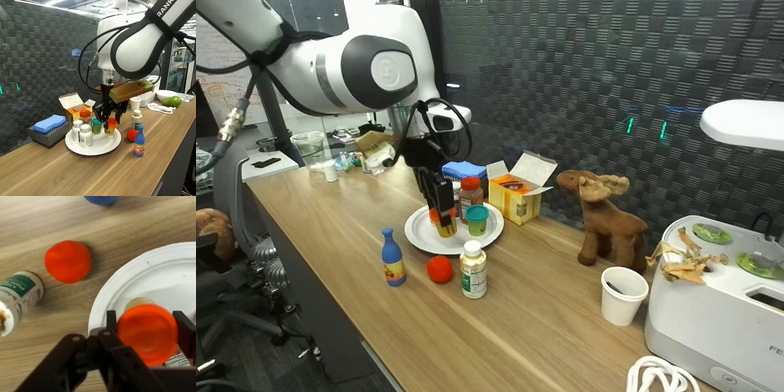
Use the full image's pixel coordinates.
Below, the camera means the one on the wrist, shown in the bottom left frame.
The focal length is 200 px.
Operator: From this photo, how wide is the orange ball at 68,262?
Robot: Something like 43 millimeters.
